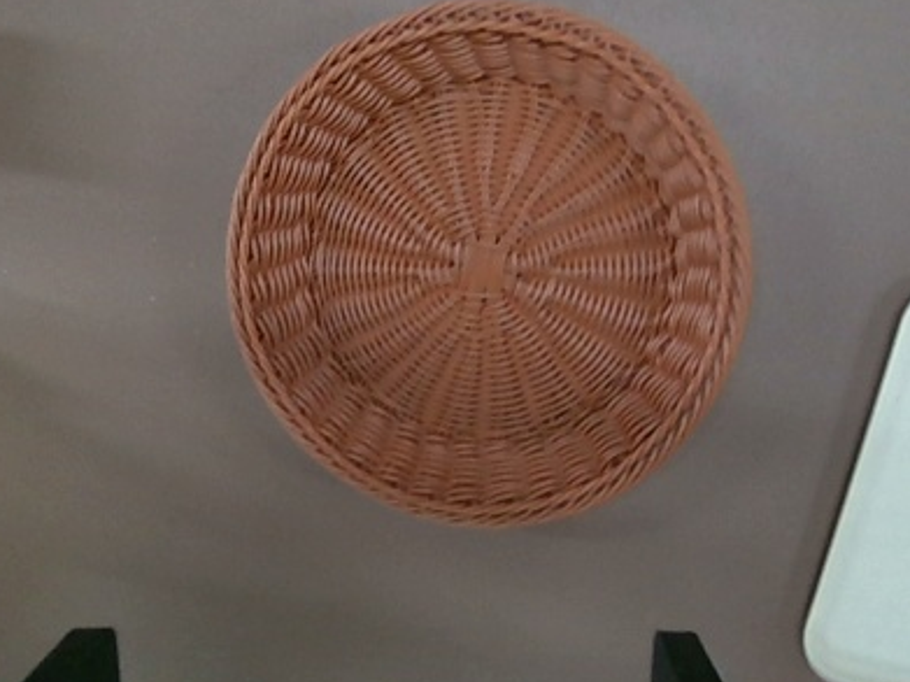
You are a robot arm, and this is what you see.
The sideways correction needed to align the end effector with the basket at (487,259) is 1.2in to the right.
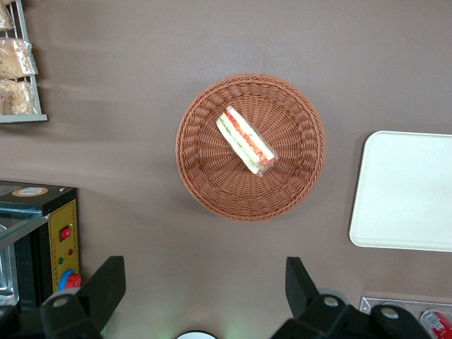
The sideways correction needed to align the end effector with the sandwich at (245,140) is 1.8in to the right.
